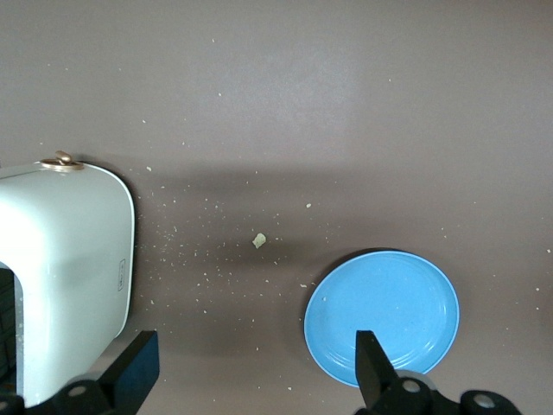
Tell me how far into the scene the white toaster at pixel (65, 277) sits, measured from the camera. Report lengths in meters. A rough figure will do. The white toaster at pixel (65, 277) sits about 0.27 meters away.
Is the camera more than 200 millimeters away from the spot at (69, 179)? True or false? True
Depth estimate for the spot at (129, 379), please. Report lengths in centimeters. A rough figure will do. I'd estimate 12 centimeters.
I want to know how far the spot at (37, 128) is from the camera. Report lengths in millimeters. The depth is 384 millimeters.
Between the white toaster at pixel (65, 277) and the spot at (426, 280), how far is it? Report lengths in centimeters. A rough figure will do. My estimate is 40 centimeters.
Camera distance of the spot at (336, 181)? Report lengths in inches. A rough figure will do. I'd estimate 16 inches.
